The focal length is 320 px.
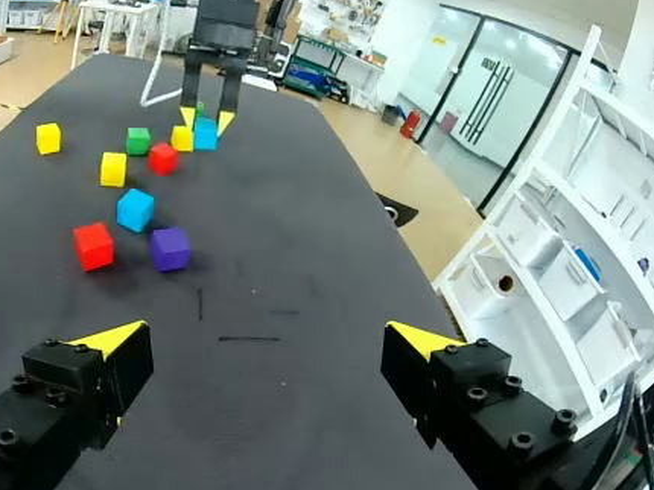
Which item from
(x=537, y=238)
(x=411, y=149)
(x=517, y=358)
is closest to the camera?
(x=537, y=238)

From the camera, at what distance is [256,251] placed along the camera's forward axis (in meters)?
0.360

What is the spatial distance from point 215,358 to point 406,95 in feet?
17.284

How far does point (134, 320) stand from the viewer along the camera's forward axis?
0.757ft

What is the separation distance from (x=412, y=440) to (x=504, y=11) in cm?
475.1

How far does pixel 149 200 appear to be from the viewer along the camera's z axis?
29.6 centimetres

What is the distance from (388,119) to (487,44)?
191.6 cm

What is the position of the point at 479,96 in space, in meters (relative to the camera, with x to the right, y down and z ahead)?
(2.039, -1.818, 3.494)

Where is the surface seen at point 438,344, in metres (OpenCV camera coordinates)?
(0.037, 0.033, 0.097)

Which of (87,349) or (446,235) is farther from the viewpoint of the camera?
(446,235)

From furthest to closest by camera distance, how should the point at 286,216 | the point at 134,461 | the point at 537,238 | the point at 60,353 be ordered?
the point at 537,238 > the point at 286,216 > the point at 134,461 > the point at 60,353

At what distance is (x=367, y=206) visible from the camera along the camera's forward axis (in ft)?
1.824

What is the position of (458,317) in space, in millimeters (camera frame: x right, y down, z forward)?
(696, 385, 1567)

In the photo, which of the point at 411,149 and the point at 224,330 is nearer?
the point at 224,330

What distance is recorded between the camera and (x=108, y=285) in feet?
0.782

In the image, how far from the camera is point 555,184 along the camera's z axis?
1.134 meters

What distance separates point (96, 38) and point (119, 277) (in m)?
4.284

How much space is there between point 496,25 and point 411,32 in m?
1.400

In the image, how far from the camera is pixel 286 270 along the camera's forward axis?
0.360 meters

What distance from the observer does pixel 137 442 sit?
0.165 m

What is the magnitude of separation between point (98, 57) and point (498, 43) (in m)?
4.374

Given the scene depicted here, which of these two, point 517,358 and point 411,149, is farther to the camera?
point 411,149

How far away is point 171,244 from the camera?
0.271 meters
